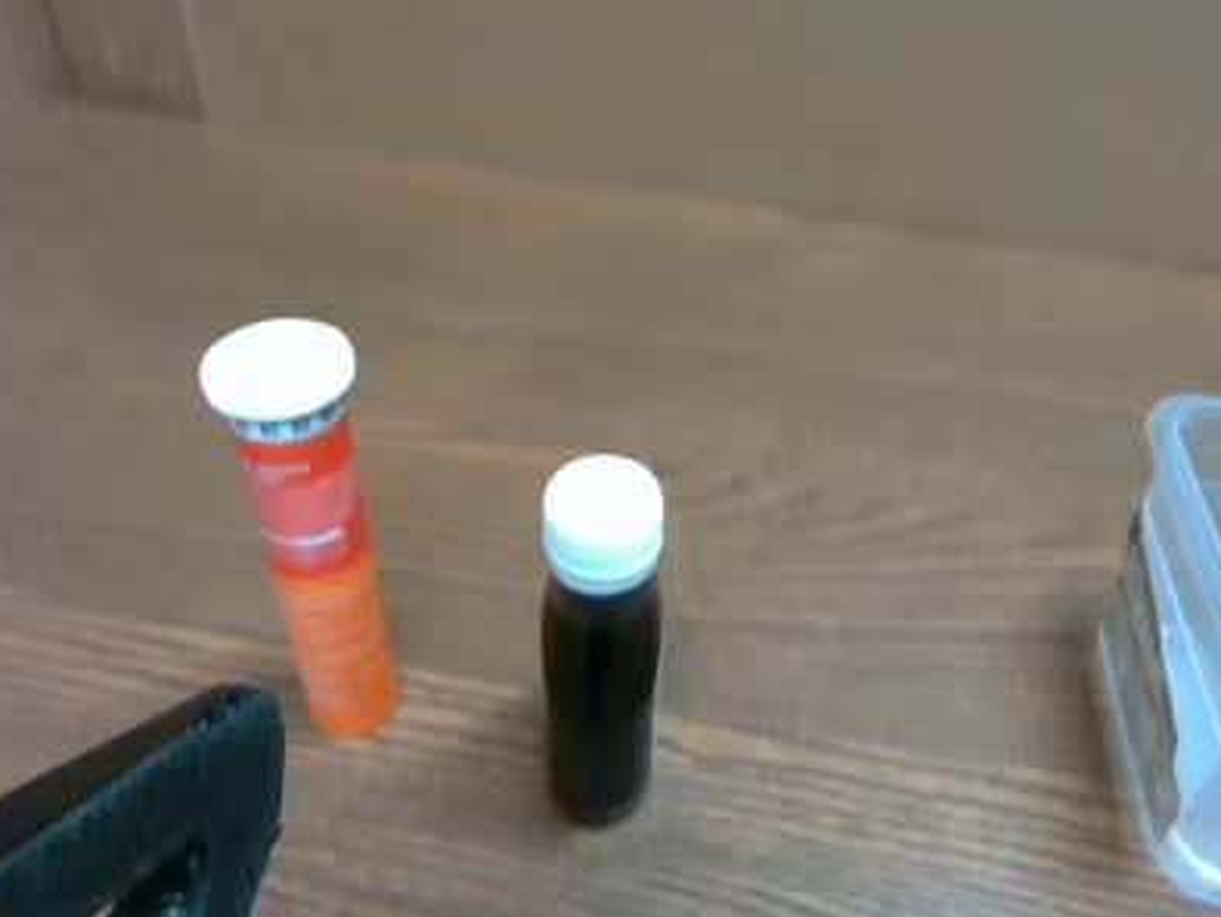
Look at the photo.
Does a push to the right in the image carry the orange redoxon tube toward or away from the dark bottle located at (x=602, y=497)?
toward
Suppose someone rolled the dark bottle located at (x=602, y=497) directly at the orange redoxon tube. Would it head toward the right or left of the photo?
left
